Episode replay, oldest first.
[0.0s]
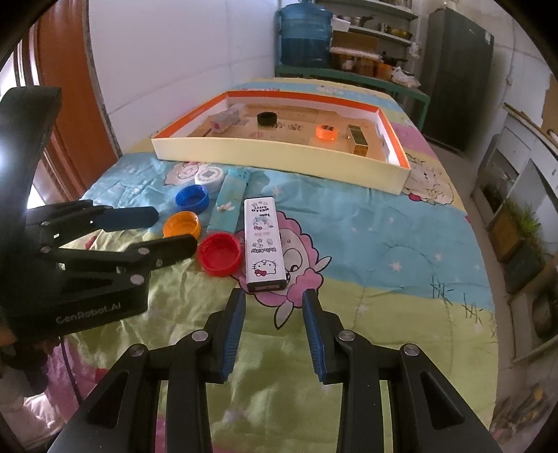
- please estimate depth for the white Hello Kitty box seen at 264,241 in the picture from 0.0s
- Close to 0.148 m.
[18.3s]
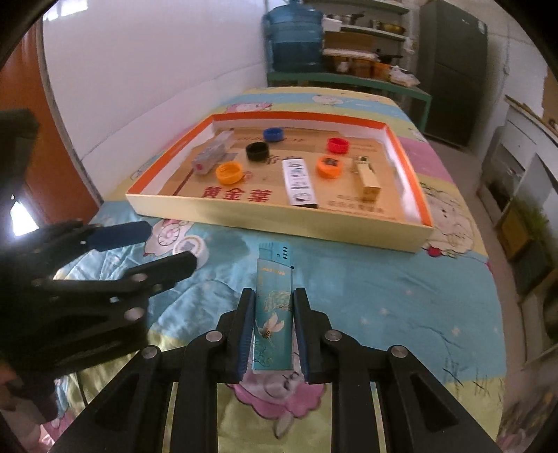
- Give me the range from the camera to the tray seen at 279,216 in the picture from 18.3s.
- Approximately 0.167 m.
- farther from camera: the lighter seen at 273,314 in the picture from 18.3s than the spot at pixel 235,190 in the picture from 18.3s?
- no
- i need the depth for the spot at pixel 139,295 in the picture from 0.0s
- Approximately 0.080 m.
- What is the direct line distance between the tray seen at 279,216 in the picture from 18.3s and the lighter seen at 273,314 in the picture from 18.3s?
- Just about 0.079 m.
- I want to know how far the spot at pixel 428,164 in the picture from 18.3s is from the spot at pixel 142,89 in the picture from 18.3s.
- Somewhere around 0.493 m.
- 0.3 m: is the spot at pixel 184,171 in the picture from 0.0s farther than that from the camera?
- no
